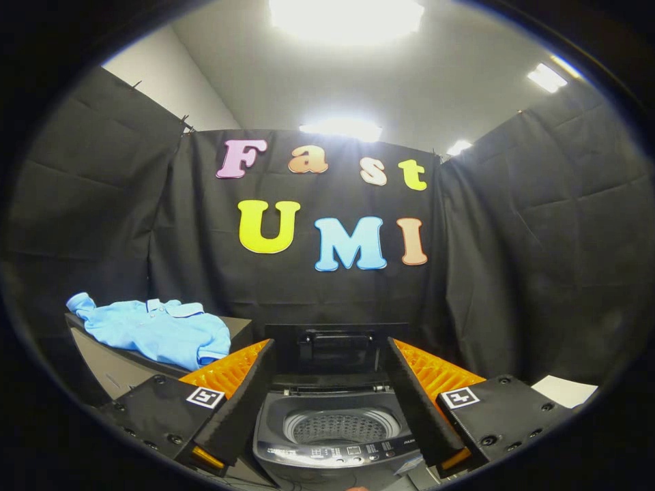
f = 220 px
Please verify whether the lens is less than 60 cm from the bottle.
There isn't a bottle in this view.
camera to point (x=239, y=139) distance pls
No need to be exact.
About 120 cm.
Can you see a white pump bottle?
no
which is nearer, point (x=280, y=101) or the blue clothes
The blue clothes are closest.
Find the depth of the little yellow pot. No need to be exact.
I don't see the little yellow pot anywhere in the frame.
